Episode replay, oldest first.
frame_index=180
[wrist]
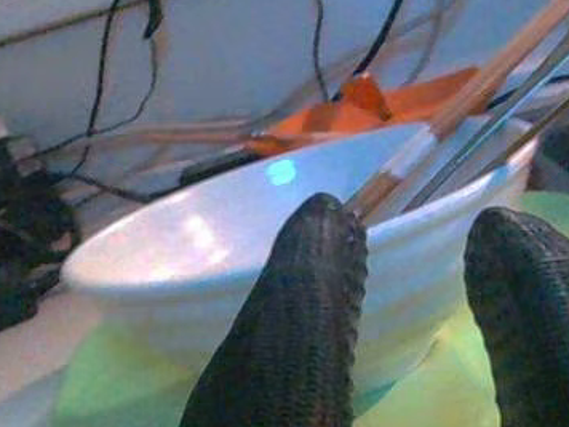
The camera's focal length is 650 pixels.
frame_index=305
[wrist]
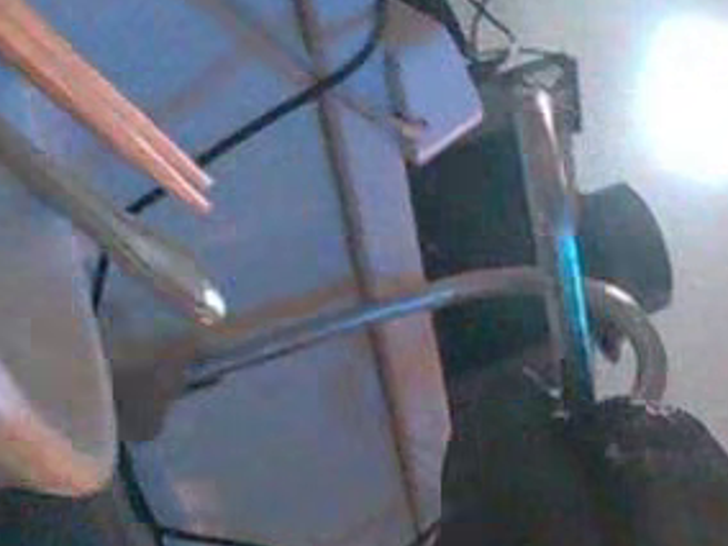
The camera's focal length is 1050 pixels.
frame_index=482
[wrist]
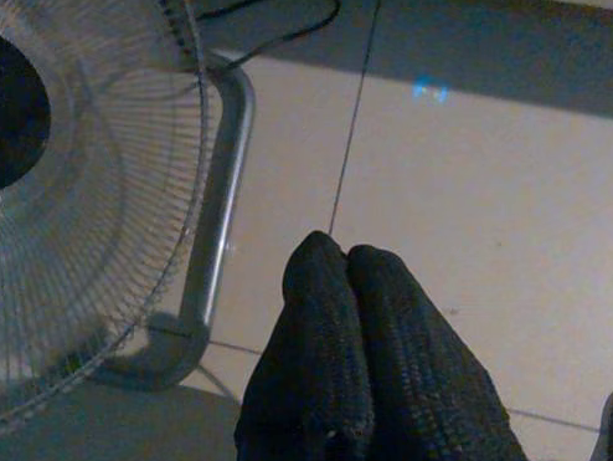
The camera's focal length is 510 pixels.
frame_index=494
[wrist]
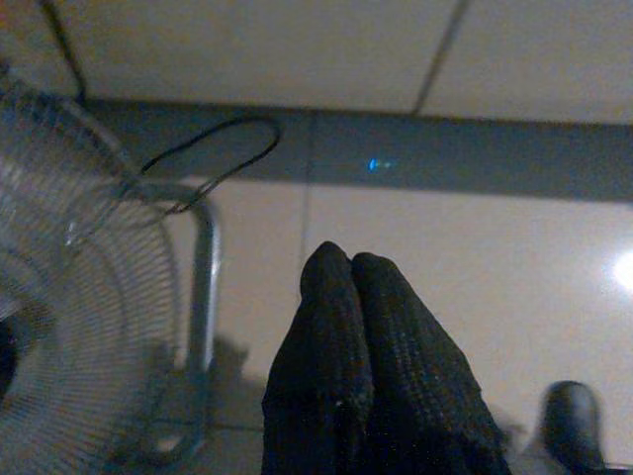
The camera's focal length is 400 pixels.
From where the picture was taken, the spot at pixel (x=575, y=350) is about 56.2 centimeters away.
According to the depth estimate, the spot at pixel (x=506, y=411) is 55.6 centimeters from the camera.
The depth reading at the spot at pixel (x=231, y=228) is 61.9 centimeters.
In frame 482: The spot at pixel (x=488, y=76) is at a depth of 64.3 centimeters.
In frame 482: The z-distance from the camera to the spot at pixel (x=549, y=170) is 61.9 centimeters.
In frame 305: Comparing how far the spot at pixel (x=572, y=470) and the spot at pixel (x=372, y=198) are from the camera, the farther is the spot at pixel (x=372, y=198).
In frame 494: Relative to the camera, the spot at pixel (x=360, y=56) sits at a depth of 45.0 centimeters.
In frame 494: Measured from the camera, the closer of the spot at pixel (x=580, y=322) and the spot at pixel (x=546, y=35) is the spot at pixel (x=546, y=35).
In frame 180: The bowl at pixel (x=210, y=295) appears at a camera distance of 17.6 centimeters.
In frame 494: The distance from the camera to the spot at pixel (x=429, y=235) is 60.7 centimeters.
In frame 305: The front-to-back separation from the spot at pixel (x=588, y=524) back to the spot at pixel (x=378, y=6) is 47.6 centimeters.
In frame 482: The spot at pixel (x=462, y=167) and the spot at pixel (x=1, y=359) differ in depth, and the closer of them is the spot at pixel (x=1, y=359).
